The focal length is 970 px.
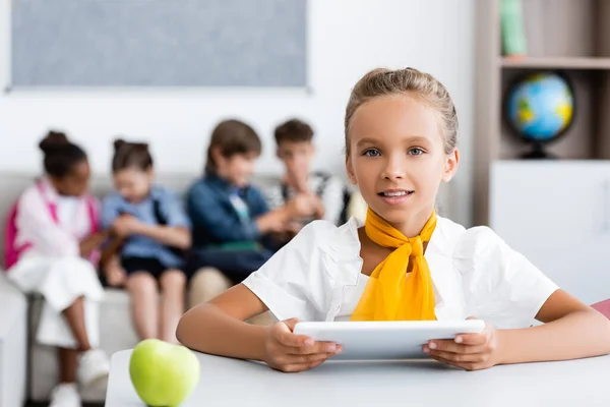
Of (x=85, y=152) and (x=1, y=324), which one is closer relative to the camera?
(x=1, y=324)

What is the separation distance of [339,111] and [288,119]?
0.85 feet

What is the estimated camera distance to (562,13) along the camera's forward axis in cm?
412

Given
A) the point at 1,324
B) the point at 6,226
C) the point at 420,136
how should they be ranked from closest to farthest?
the point at 420,136 < the point at 1,324 < the point at 6,226

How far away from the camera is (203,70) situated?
159 inches

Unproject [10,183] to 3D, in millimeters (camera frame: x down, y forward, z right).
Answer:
(-74, 3652, -1105)

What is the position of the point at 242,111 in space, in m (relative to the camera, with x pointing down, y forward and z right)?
(-0.38, 4.04, -0.26)

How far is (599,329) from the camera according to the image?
1.36m

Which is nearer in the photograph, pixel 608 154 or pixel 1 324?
pixel 1 324

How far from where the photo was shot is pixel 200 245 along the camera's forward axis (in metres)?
3.59

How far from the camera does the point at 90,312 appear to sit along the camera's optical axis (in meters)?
3.27

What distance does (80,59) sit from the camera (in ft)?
13.1

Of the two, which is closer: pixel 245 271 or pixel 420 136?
pixel 420 136

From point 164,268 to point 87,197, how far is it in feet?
1.35

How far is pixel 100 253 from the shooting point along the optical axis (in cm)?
355

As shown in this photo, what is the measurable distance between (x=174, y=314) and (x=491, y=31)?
1.67 meters

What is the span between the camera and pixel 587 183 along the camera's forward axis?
12.4 ft

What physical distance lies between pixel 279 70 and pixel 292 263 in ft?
8.70

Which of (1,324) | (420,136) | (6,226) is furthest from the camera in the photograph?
(6,226)

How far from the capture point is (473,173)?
4.14 m

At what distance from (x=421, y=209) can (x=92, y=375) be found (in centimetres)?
199

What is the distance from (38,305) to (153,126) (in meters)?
1.02

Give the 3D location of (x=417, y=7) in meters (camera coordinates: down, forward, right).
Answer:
(-0.83, 4.12, 0.48)
